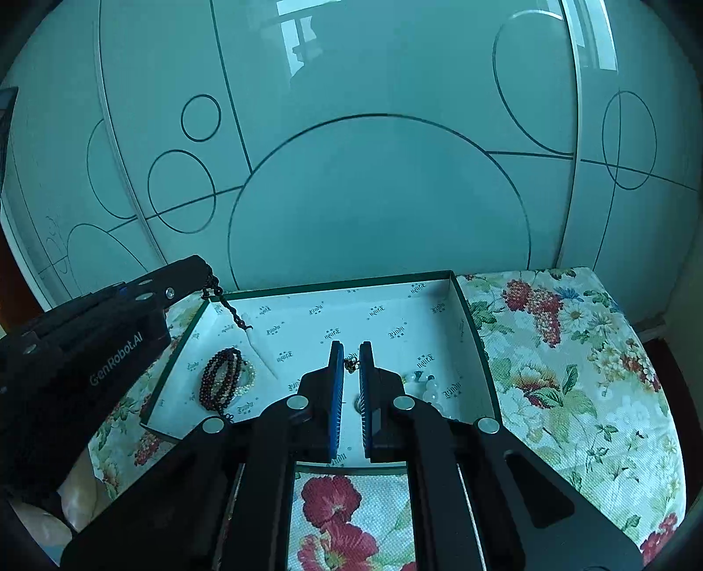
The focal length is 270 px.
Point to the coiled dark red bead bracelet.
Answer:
(220, 380)

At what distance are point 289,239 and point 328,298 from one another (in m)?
0.121

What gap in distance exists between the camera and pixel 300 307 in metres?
0.343

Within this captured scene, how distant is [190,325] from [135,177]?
0.971ft

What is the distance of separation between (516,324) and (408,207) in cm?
20.1

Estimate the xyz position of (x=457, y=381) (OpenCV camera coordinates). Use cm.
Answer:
(9.7, 9.1, 22.6)

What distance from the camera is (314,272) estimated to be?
42.3 centimetres

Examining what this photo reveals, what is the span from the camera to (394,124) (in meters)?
0.281

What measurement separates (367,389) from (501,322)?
0.247m

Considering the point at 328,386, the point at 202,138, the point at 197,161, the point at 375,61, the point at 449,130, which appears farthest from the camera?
the point at 197,161

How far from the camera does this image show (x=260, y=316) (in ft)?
1.135

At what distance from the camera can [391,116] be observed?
274mm

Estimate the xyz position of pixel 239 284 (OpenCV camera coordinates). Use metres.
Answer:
(-0.203, 0.003, 0.460)

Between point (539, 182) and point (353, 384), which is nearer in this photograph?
point (353, 384)

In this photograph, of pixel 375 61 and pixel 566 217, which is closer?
pixel 375 61

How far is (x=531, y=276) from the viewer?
1.043 ft

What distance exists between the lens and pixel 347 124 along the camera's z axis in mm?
286

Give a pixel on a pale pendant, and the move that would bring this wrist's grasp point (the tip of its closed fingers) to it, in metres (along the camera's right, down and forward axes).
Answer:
(261,352), offset (-0.106, 0.044, 0.168)

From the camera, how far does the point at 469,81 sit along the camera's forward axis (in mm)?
232
